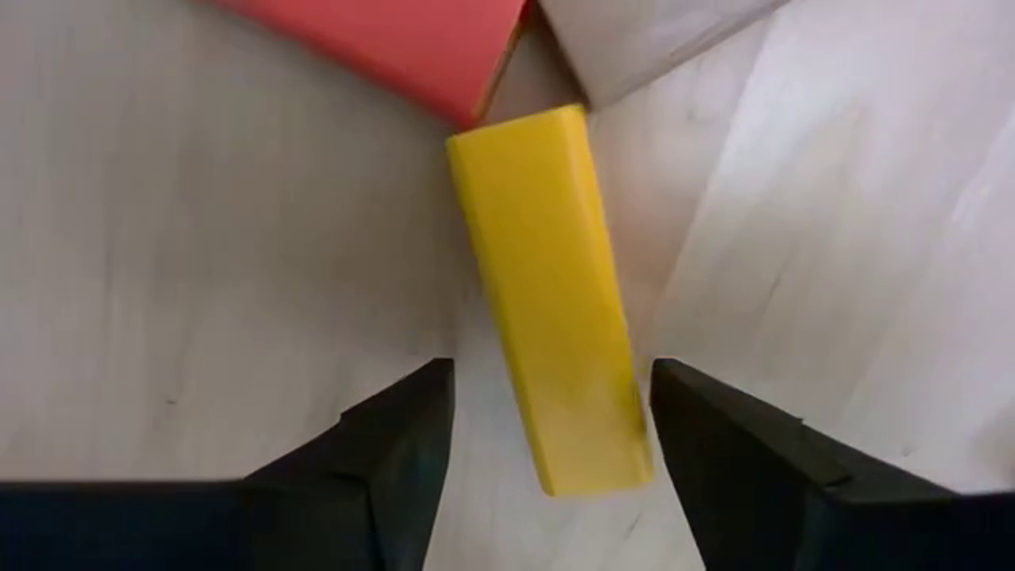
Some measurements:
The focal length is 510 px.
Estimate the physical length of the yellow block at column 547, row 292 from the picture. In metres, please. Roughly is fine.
0.07
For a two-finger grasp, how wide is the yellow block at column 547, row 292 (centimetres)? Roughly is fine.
2
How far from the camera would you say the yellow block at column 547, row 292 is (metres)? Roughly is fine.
0.09
